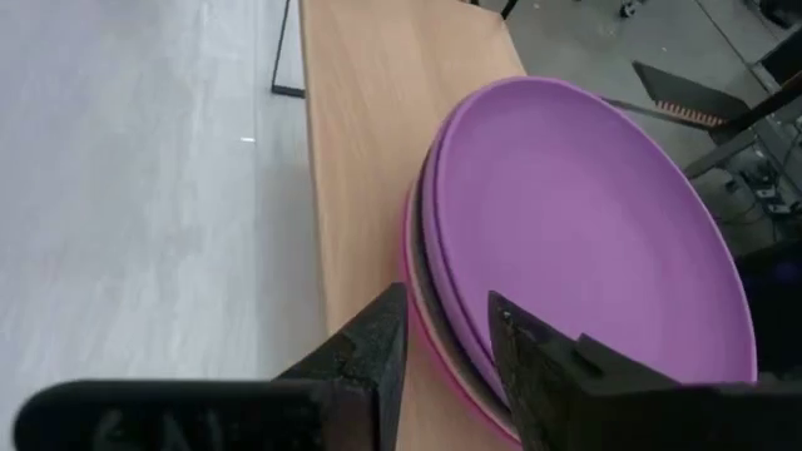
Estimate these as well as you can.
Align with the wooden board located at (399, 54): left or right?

Left

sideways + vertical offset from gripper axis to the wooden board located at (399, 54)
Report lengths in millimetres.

14 mm left / 70 mm up

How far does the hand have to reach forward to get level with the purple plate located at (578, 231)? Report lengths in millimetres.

121 mm

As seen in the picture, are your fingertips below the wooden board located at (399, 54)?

Yes

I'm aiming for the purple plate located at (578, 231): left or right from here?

Right

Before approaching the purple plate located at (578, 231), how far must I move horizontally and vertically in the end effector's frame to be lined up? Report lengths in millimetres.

90 mm right / 28 mm down

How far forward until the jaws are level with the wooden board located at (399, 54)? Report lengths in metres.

0.226 m

